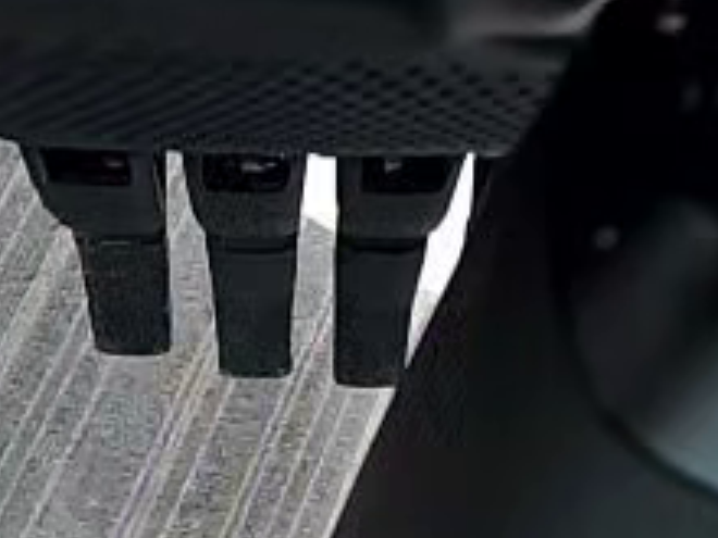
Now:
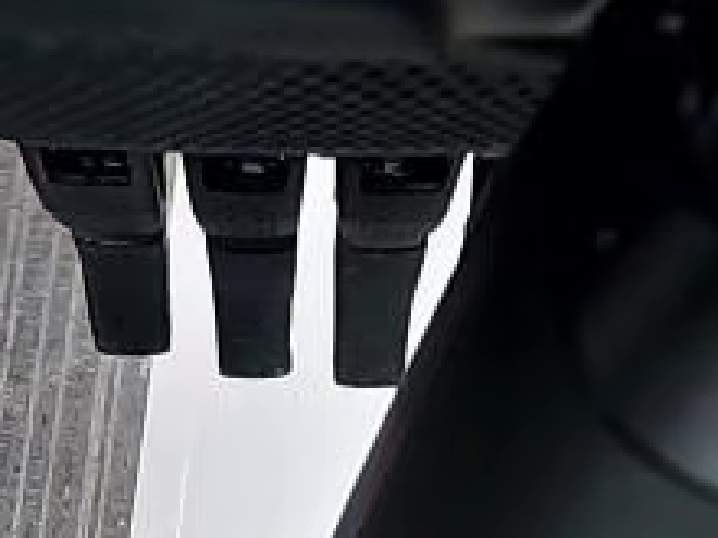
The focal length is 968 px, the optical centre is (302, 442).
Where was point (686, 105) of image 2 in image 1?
on the gripper
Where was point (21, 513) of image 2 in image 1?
out of view
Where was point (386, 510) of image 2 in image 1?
on the gripper
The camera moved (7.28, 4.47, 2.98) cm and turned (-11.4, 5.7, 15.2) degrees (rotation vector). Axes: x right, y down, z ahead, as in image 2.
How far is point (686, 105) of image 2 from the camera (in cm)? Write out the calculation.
In image 1: it moves with the camera, so can't triangulate
Estimated depth ≈ 4.7 cm
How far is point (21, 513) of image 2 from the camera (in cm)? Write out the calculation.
In image 1: out of view, so can't triangulate
Estimated depth ≈ 60.1 cm
